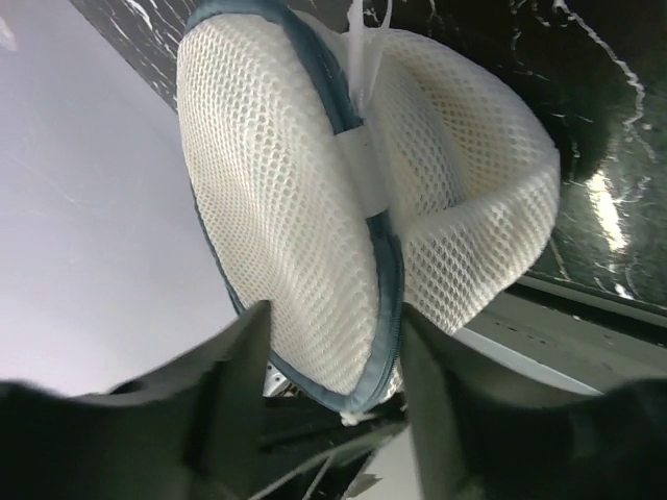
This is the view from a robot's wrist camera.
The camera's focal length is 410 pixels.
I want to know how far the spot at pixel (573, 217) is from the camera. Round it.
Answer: 21 cm
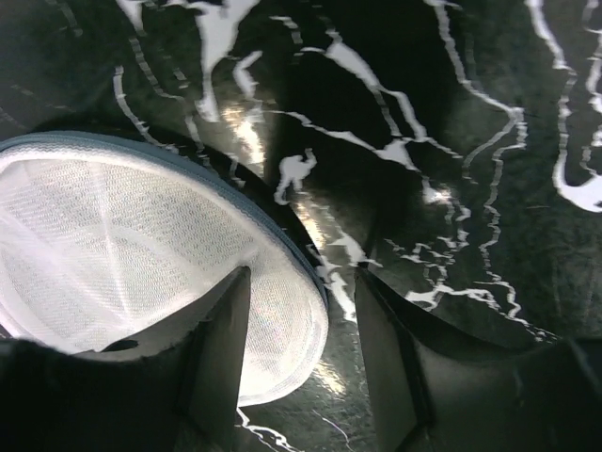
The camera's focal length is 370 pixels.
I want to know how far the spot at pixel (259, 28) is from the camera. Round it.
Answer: 10 cm
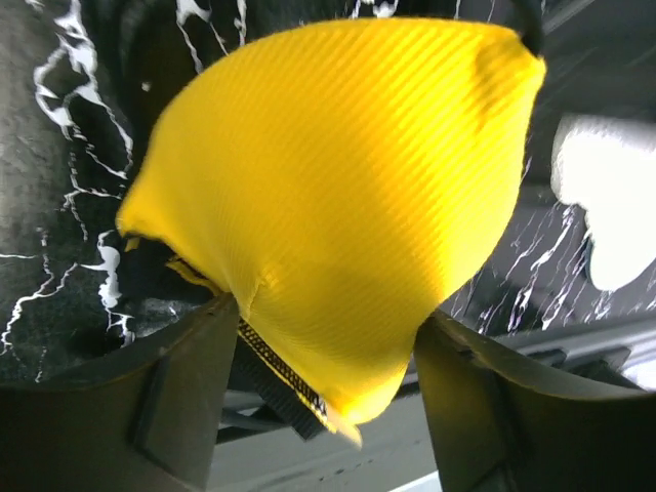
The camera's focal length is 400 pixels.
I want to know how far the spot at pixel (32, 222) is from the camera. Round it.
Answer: 14 cm
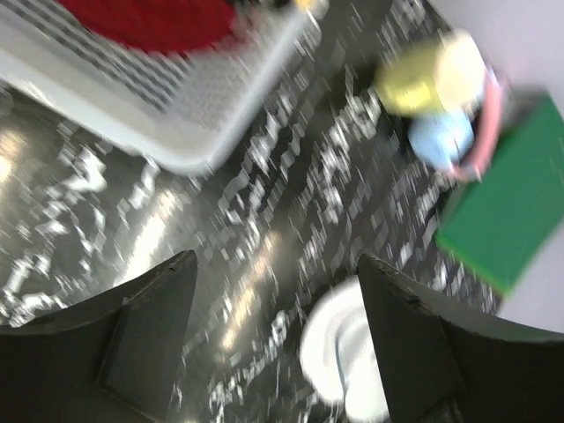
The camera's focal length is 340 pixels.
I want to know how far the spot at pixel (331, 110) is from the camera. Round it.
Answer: 45 cm
